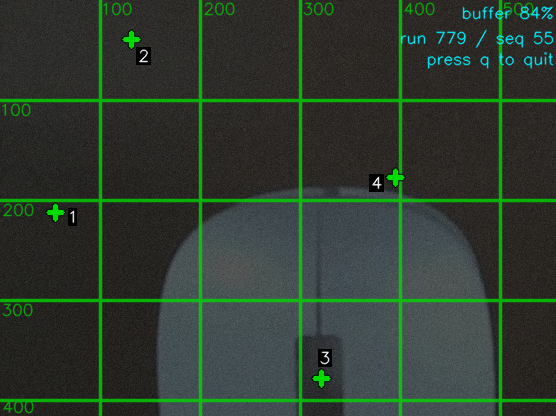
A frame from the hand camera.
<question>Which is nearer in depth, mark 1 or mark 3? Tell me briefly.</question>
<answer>Between mark 1 and mark 3, the one more in the foreground is mark 3.</answer>
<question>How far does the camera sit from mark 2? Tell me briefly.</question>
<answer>The range from the camera to mark 2 is 319 mm.</answer>
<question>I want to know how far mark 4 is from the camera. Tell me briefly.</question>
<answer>From where the picture was taken, mark 4 is about 300 mm away.</answer>
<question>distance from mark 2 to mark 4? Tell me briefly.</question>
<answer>The 3D distance between mark 2 and mark 4 comes to 121 mm.</answer>
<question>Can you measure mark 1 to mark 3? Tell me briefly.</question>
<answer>Measured in 3D, the distance from mark 1 to mark 3 is 239 mm.</answer>
